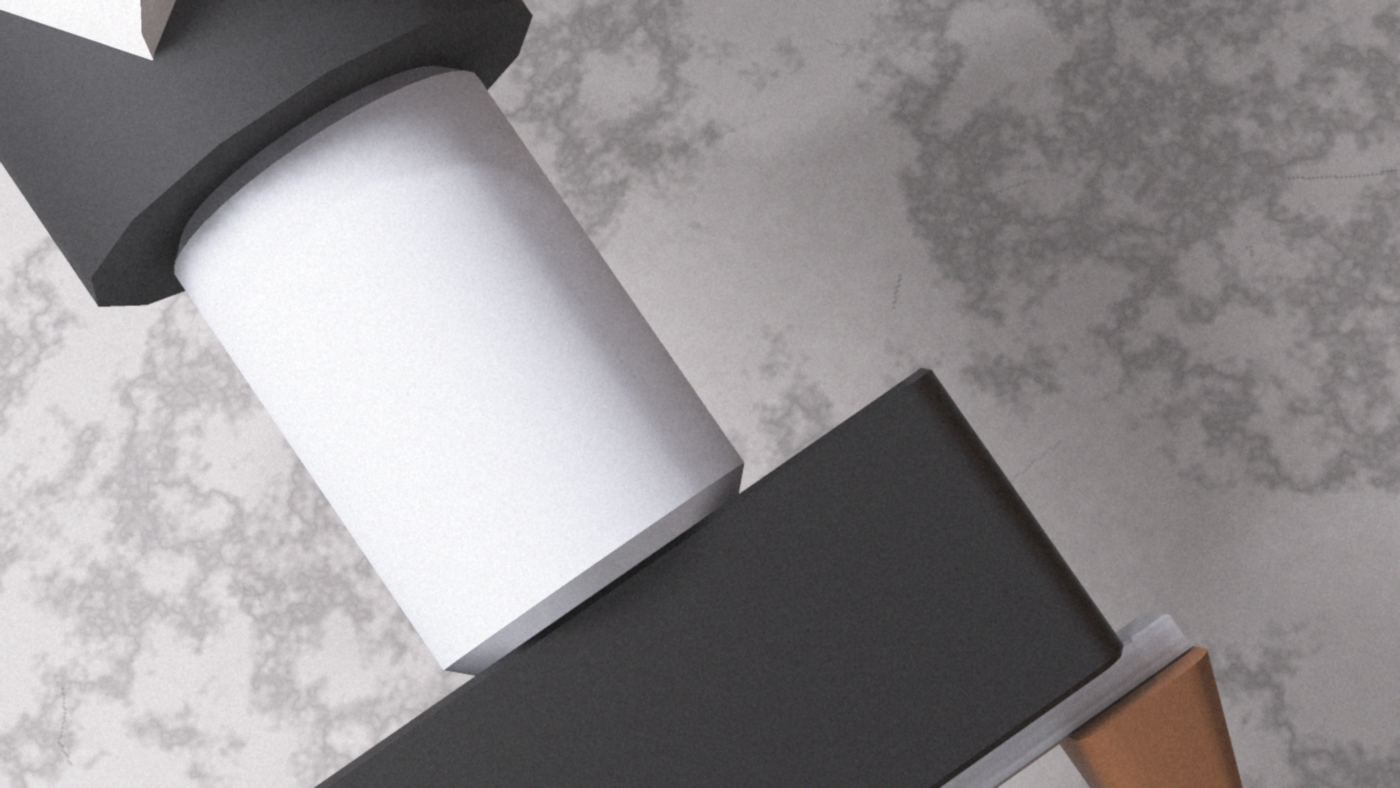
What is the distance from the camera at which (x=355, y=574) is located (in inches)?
17.64

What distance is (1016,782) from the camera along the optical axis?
1.355ft

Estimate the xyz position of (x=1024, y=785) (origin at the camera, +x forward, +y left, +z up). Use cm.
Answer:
(41.3, -6.1, -7.4)

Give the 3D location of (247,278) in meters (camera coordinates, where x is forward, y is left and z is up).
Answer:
(0.275, 0.057, 0.015)

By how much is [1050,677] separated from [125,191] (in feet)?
0.426

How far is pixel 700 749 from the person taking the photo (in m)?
0.273

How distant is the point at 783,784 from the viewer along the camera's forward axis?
273 millimetres

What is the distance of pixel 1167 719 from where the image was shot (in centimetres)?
27.7

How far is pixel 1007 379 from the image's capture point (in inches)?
17.23

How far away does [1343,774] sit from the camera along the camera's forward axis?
404mm

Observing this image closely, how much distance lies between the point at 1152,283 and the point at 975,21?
7.0 centimetres

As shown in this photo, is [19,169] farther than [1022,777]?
No

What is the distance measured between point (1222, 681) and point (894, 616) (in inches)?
6.24

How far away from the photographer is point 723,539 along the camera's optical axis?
27.5 cm

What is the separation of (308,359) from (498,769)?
57 mm

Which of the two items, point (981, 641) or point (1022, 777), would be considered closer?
point (981, 641)

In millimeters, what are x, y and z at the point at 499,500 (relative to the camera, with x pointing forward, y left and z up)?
(268, 25, -13)

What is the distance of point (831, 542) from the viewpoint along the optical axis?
0.276m

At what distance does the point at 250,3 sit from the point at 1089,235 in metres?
0.227

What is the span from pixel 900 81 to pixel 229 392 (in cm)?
15.8
